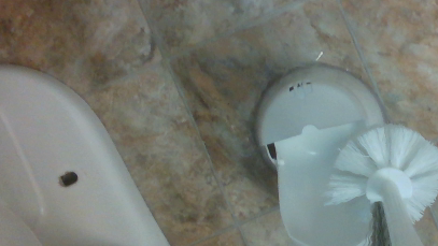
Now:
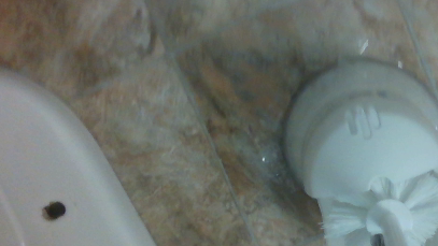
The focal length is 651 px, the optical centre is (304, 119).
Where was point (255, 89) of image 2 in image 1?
[233, 88]
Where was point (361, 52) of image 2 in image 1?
[316, 59]
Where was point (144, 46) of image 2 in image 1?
[146, 54]
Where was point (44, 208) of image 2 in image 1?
[60, 177]
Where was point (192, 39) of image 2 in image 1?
[184, 47]
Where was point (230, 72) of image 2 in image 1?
[213, 74]
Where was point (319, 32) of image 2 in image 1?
[284, 43]
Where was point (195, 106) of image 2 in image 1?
[185, 101]
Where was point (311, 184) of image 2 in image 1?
[262, 135]
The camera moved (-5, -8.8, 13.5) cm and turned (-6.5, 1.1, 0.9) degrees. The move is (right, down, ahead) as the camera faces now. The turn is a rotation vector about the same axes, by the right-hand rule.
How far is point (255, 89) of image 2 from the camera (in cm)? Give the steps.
In image 1: (233, 88)
Lens distortion: small
With the camera's turn undone = (233, 88) rotated by (6.5, -1.1, -0.9) degrees = (218, 14)
Shift in y = 14 - 89 = -75 px
Pixels from centre = 14 - 119 = -105 px
Depth = (focal length * move down - pixels from centre * move ahead) / shift = (651 * (-8.8) - (-105) * 13.5) / (-75) = (-5728.8 - (-1417.5)) / (-75) = -4311.3 / (-75) = 57.5 cm
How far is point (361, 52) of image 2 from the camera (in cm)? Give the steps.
In image 1: (316, 59)
Lens distortion: small
With the camera's turn undone = (316, 59) rotated by (6.5, -1.1, -0.9) degrees = (302, -17)
Shift in y = -17 - 52 = -69 px
Pixels from centre = -17 - 119 = -136 px
Depth = (focal length * move down - pixels from centre * move ahead) / shift = (651 * (-8.8) - (-136) * 13.5) / (-69) = (-5728.8 - (-1836)) / (-69) = -3892.8 / (-69) = 56.4 cm
